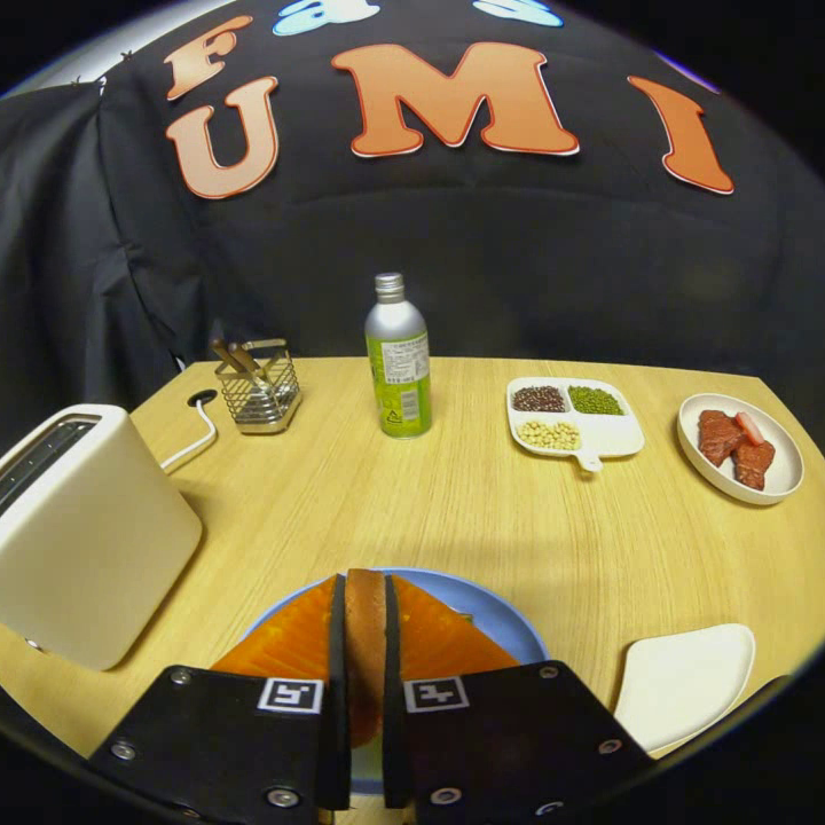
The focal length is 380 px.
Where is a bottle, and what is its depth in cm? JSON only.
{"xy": [398, 351], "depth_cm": 36.0}
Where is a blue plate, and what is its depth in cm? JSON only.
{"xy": [464, 597], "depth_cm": 21.7}
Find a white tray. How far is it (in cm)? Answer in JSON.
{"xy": [612, 437], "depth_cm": 35.2}
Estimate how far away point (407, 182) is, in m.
0.479
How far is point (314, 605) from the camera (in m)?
0.118
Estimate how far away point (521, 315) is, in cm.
57.0
